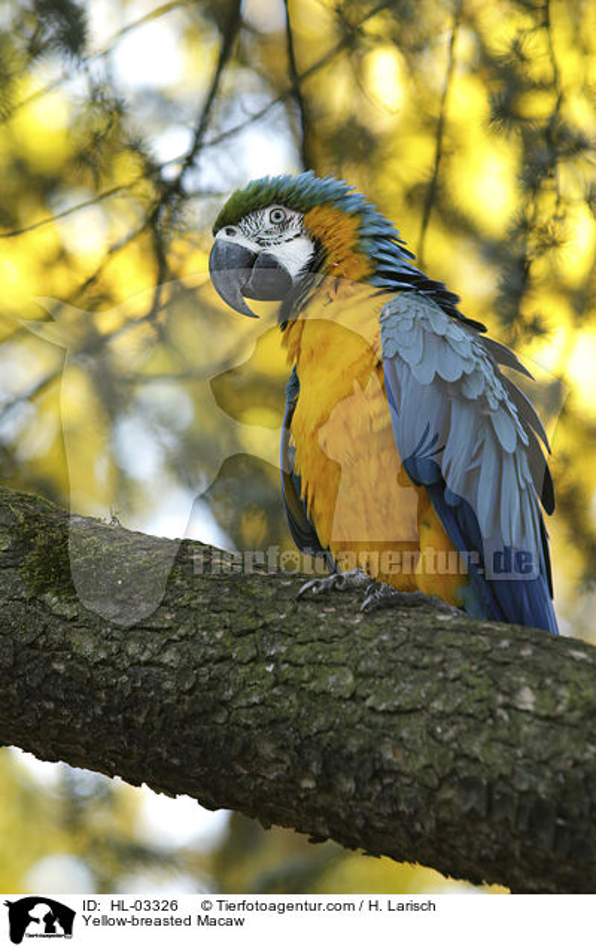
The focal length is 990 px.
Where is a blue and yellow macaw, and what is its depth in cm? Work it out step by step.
Pixel: (389, 409)
Edges: (264, 181), (523, 623)
Size in the image = sqrt((523 - 264)**2 + (623 - 181)**2) = 512 px
Physical size ~ 40.0 cm
Distance = focal length * physical size / size in the image = 990 * 40.0 / 512 = 77.3 cm
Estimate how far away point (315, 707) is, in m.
0.585
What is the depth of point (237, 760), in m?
0.596
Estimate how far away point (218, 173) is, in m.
0.917
